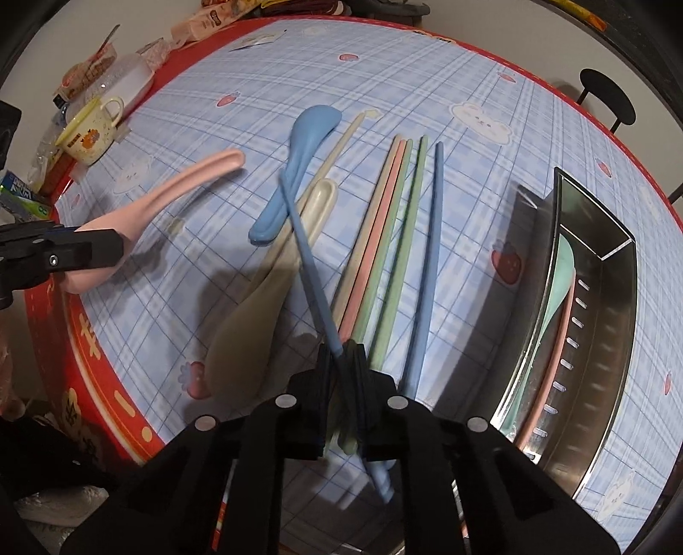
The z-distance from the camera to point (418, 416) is 0.070 meters.
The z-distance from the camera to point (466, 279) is 0.145 meters.
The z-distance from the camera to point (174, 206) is 0.182 meters.
